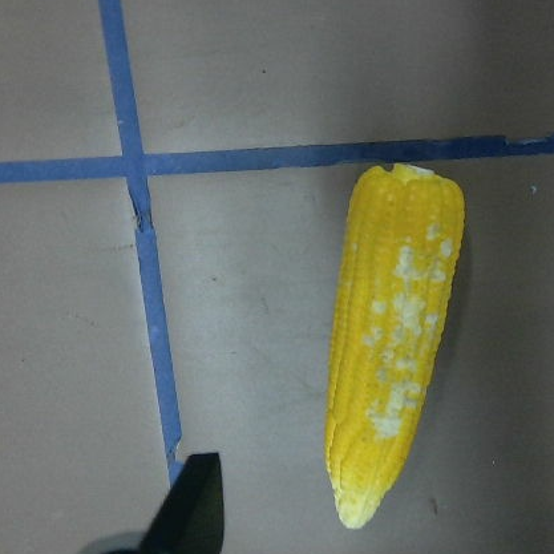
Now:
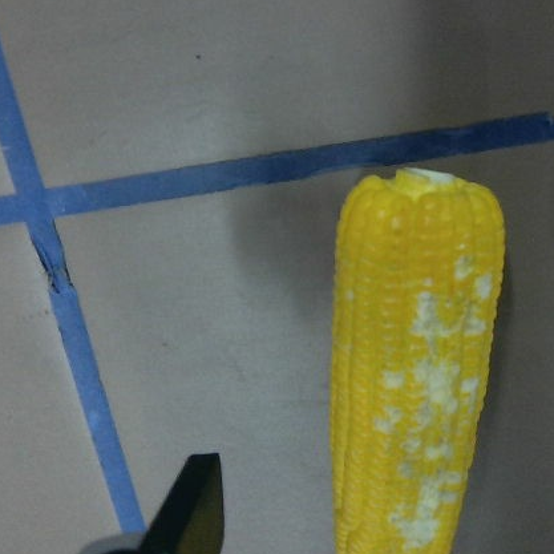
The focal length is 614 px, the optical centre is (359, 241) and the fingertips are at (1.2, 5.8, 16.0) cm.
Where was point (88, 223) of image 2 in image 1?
[171, 182]
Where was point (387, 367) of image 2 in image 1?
[375, 298]
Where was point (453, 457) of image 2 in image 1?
[416, 371]
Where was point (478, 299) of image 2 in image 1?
[442, 257]
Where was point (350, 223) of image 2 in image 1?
[359, 197]
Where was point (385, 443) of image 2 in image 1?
[369, 353]
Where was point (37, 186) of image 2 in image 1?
[139, 152]
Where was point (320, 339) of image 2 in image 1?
[328, 286]
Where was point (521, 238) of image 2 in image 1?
[480, 224]
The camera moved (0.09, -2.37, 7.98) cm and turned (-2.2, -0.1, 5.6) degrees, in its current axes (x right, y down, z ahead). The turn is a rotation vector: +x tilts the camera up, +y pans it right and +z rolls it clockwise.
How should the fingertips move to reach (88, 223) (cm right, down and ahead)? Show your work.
Same point in image 1: (171, 182)
Lens distortion: small
With the camera's turn undone = (171, 182) rotated by (2.2, 0.1, -5.6) degrees = (165, 177)
Parallax in x = 165 - 88 = 77 px
Pixels from centre = 165 - 359 = -194 px
Depth = (focal length * move right - pixels from centre * move ahead) / parallax = (614 * 0.09 - (-194) * 7.98) / 77 = (55.26 - (-1548.12)) / 77 = 1603.38 / 77 = 20.8 cm
Right of the camera = (x - centre x) * depth / focal length = (88 - 359) * 20.8 / 614 = -9.2 cm
Down from the camera = (y - centre y) * depth / focal length = (223 - 241) * 20.8 / 614 = -0.6 cm
Offset = (right, down, depth) - fingertips = (-9.2, -0.6, 20.8) - (1.2, 5.8, 16.0) = (-10.4, -6.4, 4.8) cm
Between the fingers? no
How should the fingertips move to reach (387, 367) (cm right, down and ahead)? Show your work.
Same point in image 1: (375, 298)
Lens distortion: small
With the camera's turn undone = (375, 298) rotated by (2.2, 0.1, -5.6) degrees = (380, 272)
Parallax in y = 272 - 367 = -95 px
Pixels from centre = 272 - 241 = 31 px
Depth = (focal length * move down - pixels from centre * move ahead) / parallax = (614 * (-2.37) - 31 * 7.98) / (-95) = (-1455.18 - 247.38) / (-95) = -1702.56 / (-95) = 17.9 cm
Right of the camera = (x - centre x) * depth / focal length = (387 - 359) * 17.9 / 614 = 0.8 cm
Down from the camera = (y - centre y) * depth / focal length = (367 - 241) * 17.9 / 614 = 3.7 cm
Offset = (right, down, depth) - fingertips = (0.8, 3.7, 17.9) - (1.2, 5.8, 16.0) = (-0.4, -2.1, 1.9) cm
Between the fingers? no
